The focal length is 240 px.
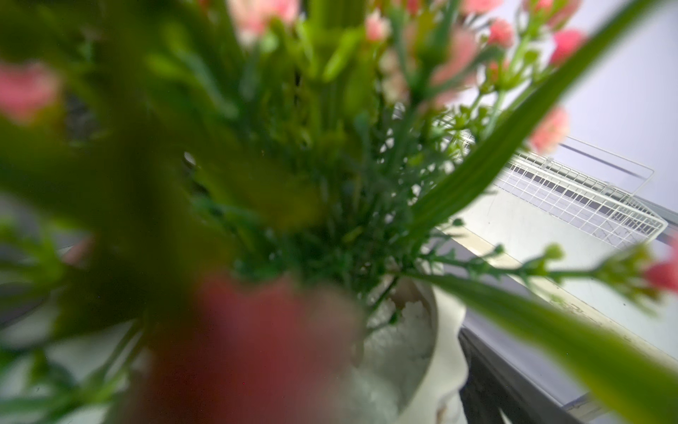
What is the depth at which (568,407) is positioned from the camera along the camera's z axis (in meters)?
0.357

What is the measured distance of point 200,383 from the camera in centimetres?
6.7

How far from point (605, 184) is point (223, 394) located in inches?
24.25

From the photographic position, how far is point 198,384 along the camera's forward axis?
6.7 cm

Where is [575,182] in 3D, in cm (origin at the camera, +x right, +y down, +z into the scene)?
(43.9, -4.3, 43.3)

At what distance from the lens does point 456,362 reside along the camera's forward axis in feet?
0.254

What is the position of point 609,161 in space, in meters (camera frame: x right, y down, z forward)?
(0.471, -0.074, 0.406)

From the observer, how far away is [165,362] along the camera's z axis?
2.79 inches

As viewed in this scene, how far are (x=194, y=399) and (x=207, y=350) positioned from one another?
11mm

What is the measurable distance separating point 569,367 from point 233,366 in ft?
0.287

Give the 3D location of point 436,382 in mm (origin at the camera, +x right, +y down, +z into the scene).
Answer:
(31, 50, 73)

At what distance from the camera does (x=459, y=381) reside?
74mm

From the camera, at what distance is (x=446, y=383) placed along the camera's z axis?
7.3 cm

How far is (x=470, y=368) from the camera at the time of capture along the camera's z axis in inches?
3.12

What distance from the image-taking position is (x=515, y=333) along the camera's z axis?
6.6 centimetres
